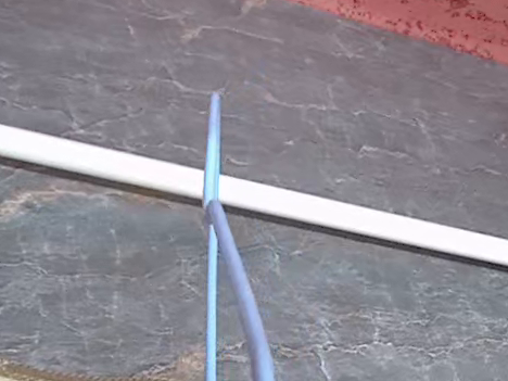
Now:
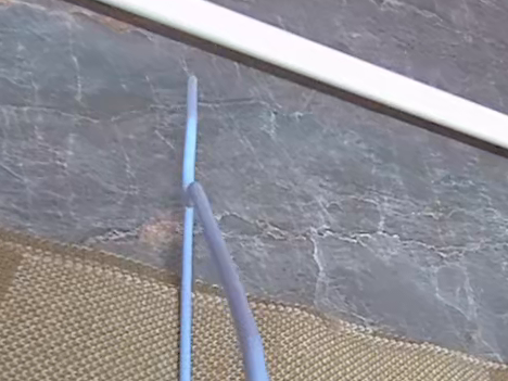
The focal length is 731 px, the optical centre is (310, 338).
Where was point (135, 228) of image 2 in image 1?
[172, 361]
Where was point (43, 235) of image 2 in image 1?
[101, 374]
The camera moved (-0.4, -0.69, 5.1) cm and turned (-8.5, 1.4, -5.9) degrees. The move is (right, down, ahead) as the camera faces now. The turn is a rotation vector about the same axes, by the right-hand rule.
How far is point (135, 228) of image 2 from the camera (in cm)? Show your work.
In image 1: (172, 361)
Lens distortion: small, but non-square pixels can throw off triangulation
Depth ~ 25.8 cm
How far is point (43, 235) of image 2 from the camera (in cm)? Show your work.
In image 1: (101, 374)
Lens distortion: small, but non-square pixels can throw off triangulation
Depth ~ 24.2 cm
